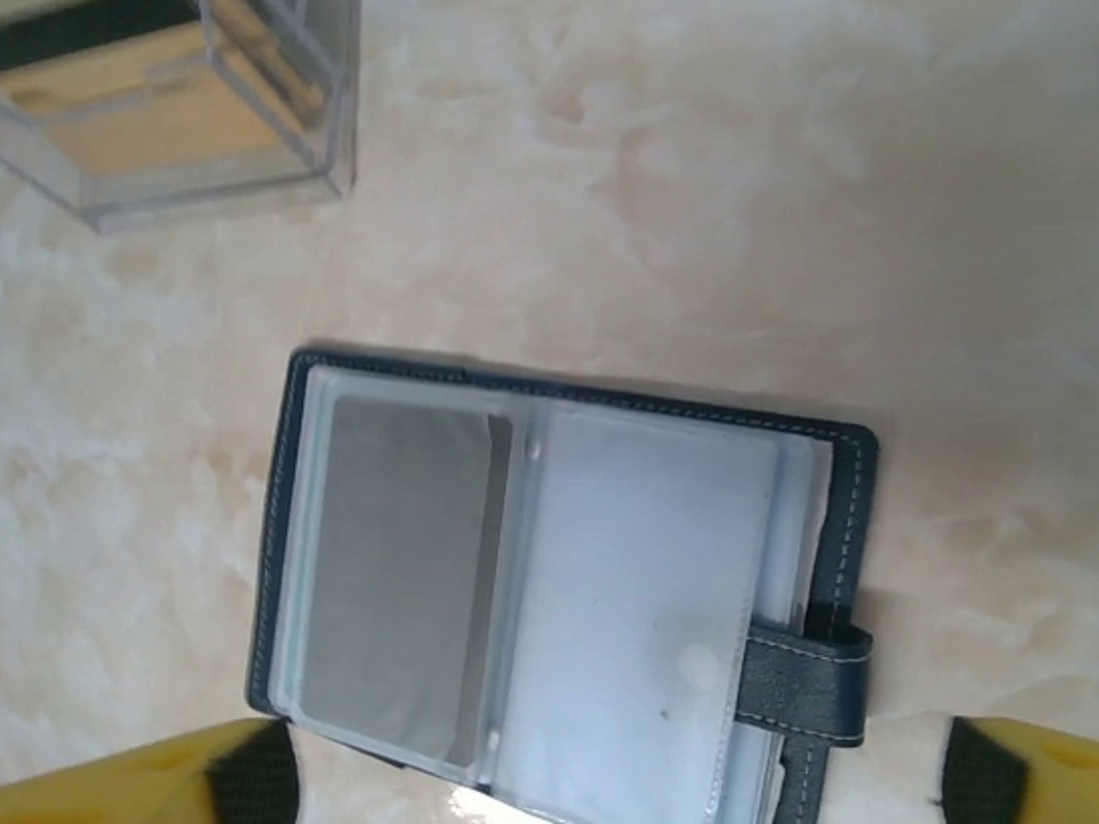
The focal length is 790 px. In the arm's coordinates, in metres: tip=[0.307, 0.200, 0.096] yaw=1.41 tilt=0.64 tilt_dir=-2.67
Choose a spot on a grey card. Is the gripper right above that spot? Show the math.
Grey card: at (392, 571)
Spot straight below the gripper: (762, 648)
Offset right in the image ≈ -0.094 m
Offset up in the image ≈ 0.012 m
Image right, in the arm's axes = (cos(yaw), sin(yaw)) = (cos(1.41), sin(1.41)) = (0.160, 0.987)
Image up, in the arm's axes = (-sin(yaw), cos(yaw)) = (-0.987, 0.160)
Move = offset right · image right + offset up · image up = -0.094 · (0.160, 0.987) + 0.012 · (-0.987, 0.160) = (-0.027, -0.091) m
Goal = tip + move = (0.307, 0.200) + (-0.027, -0.091) = (0.280, 0.109) m
Length of the move = √((-0.027)² + (-0.091)²) = 0.095 m
Lined up (within 0.02 m)? 0.095 ≥ 0.02, so no
